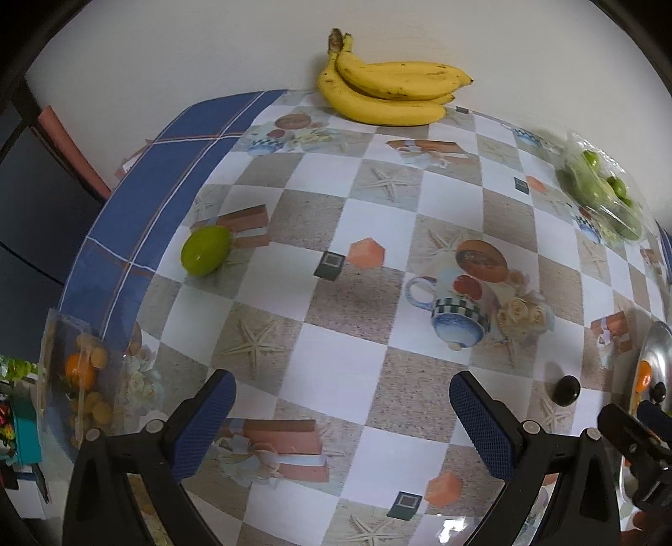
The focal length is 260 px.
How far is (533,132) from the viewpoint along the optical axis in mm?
273

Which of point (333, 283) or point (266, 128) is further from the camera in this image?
point (266, 128)

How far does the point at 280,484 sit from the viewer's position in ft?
0.508

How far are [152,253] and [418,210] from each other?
11.66 inches

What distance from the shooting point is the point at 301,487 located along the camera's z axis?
0.153 metres

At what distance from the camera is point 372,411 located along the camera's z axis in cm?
17.2

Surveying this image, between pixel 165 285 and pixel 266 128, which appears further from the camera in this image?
pixel 266 128

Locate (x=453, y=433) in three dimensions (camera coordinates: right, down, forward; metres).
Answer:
(0.085, 0.103, 0.160)

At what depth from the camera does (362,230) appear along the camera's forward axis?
0.729 ft

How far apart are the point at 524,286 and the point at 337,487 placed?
0.756ft

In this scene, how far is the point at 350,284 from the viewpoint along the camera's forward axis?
20.7 centimetres

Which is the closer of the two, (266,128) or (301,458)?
(301,458)

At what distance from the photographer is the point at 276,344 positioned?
19.5 cm

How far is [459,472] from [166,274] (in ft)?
1.074

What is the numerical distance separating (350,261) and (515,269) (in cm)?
15.4

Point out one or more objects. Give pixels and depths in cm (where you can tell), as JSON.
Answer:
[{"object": "green lime", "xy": [206, 250], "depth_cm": 20.0}, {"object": "dark plum", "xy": [565, 389]}]

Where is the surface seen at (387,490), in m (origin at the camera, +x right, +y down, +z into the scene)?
(0.034, 0.144, 0.149)

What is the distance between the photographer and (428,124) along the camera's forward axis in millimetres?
280
